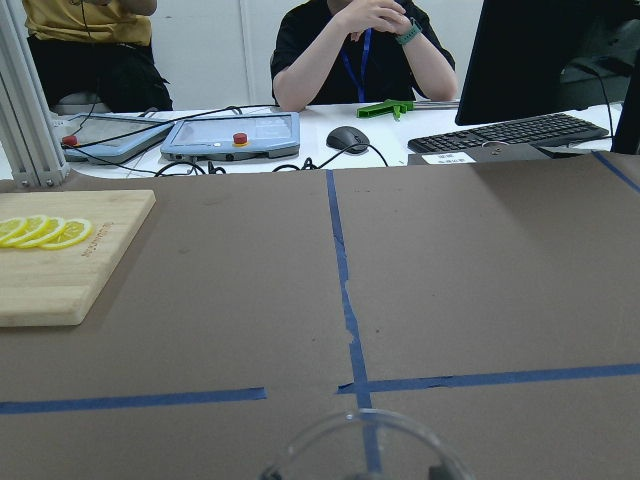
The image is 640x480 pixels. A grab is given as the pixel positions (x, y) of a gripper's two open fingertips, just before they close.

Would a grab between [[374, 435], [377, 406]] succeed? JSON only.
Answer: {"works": true}

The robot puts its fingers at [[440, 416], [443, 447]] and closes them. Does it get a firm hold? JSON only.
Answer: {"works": false, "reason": "slips"}

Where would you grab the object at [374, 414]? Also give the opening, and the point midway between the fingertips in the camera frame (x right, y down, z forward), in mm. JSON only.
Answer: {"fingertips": [[360, 456], [380, 395]], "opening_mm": 50, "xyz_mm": [34, 126, 315]}

